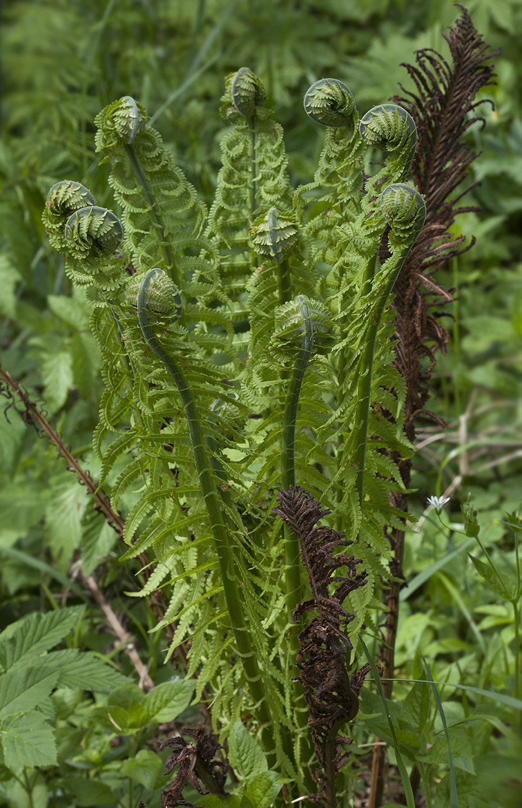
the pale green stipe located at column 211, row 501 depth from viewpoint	83.6 centimetres
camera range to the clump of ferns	84.1 centimetres
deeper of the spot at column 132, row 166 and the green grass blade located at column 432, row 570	The green grass blade located at column 432, row 570
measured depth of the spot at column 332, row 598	80.2 centimetres
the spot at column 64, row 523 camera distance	135.8 centimetres
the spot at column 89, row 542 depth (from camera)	128.1 centimetres
